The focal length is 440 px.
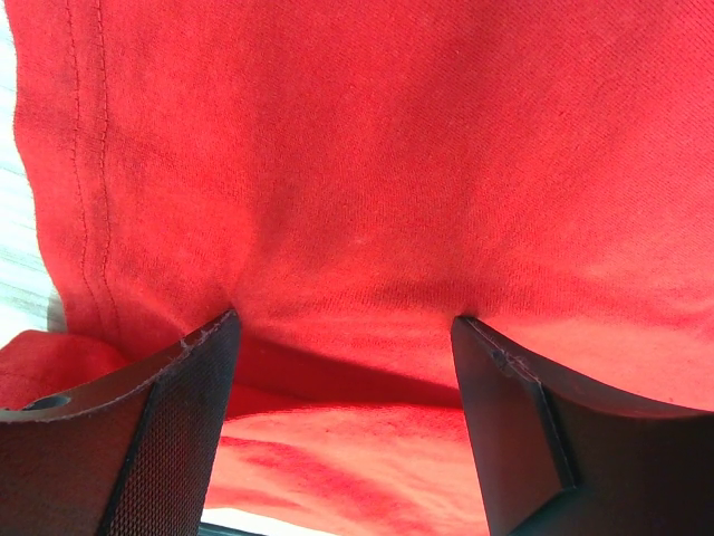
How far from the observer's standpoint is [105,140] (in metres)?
0.112

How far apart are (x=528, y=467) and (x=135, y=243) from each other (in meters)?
0.120

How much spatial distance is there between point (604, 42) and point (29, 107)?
13.4cm

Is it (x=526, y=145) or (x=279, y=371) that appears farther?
(x=279, y=371)

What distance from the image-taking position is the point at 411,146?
110 millimetres

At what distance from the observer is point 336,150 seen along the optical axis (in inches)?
4.39

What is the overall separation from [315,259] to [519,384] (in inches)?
2.56

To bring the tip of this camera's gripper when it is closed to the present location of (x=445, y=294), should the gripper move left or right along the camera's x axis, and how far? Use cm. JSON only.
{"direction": "right", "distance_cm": 3.0}

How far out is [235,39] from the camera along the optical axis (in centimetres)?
9.6

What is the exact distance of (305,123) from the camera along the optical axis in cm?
10.8

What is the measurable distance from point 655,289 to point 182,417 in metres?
0.135

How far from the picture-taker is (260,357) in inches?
6.27

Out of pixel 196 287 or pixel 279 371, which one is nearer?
pixel 196 287

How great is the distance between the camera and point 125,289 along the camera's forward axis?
138mm

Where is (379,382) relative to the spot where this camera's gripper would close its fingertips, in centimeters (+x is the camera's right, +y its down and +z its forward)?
(1.1, 2.4, 1.4)

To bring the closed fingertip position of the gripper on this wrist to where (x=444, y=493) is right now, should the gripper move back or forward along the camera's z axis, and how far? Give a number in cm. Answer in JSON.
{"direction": "forward", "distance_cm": 6.3}

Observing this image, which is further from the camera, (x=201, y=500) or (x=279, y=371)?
(x=279, y=371)

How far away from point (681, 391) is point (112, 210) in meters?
0.199

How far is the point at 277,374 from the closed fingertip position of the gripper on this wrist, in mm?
37

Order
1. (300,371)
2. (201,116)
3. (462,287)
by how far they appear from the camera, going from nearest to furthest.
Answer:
(201,116)
(462,287)
(300,371)

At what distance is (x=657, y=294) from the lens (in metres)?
0.129

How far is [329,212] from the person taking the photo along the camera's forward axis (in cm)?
12.0

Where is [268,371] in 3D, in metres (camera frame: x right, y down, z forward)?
(-0.033, 0.037, 0.163)

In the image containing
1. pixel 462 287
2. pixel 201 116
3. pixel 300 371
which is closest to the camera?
pixel 201 116

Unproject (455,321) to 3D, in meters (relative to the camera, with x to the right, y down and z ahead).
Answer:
(0.032, 0.016, 0.143)

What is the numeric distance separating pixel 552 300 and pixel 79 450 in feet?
0.396

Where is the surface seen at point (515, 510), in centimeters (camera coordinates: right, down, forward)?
(3.5, 5.3, 9.5)
